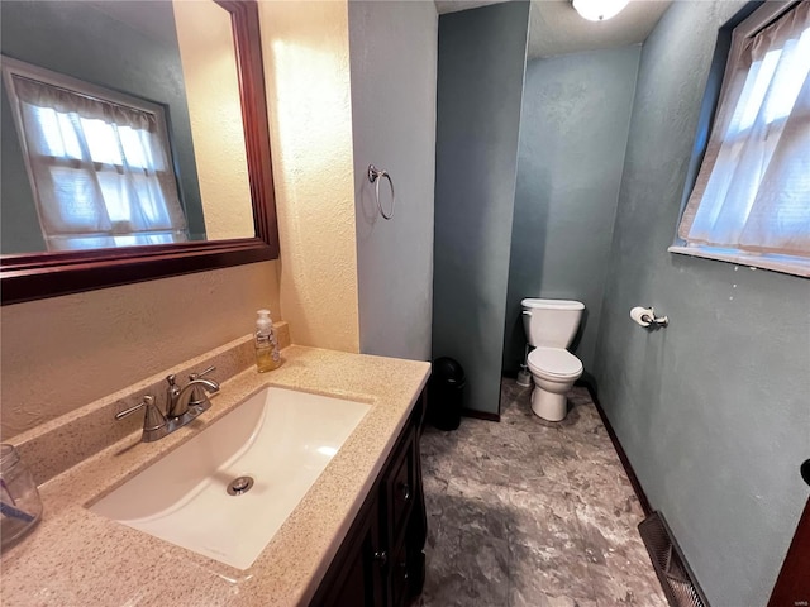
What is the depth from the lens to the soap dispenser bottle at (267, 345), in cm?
94.7
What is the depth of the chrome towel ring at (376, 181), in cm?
107.6
